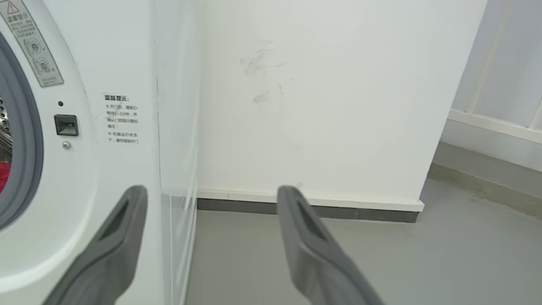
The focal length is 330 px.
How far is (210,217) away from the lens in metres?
1.054

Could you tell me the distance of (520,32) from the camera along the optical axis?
1.433 m

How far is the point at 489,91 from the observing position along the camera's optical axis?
5.052ft

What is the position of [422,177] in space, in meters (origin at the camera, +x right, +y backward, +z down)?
(0.453, -1.103, 0.079)

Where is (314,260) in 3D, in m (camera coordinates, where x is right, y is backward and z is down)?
(0.011, -0.086, 0.027)

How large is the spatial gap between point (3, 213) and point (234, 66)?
69.1 centimetres

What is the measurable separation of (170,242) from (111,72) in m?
0.247

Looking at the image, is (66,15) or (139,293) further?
(139,293)

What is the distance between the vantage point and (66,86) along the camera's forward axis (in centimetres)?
30.5

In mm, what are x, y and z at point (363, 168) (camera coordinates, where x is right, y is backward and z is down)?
(275, -1074, 49)

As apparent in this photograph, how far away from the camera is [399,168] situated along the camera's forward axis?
1.085 metres

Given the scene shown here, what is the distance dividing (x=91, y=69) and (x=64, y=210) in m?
0.186

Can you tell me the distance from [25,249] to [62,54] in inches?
10.63

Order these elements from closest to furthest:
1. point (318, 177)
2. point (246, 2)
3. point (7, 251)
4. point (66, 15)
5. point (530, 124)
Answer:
point (66, 15)
point (7, 251)
point (246, 2)
point (318, 177)
point (530, 124)

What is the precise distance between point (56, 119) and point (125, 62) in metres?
0.108

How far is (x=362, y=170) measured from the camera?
3.526 ft

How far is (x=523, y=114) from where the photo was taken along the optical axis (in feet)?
4.891

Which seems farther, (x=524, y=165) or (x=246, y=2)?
(x=524, y=165)

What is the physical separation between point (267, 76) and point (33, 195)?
0.703 m

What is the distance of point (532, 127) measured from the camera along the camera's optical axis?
1.478m

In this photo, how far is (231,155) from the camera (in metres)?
1.022

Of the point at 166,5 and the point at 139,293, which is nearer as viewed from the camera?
the point at 166,5

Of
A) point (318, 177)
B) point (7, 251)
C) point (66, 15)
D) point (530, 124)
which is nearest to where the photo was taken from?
point (66, 15)
